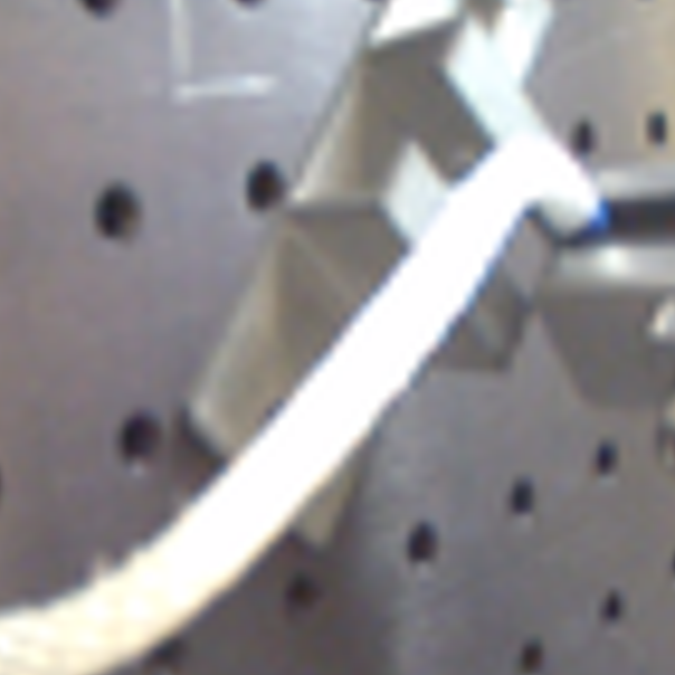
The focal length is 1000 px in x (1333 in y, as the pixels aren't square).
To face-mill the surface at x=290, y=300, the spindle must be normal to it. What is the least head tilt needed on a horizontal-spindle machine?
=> 89°
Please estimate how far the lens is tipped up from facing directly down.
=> 35°
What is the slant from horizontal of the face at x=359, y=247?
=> 89°
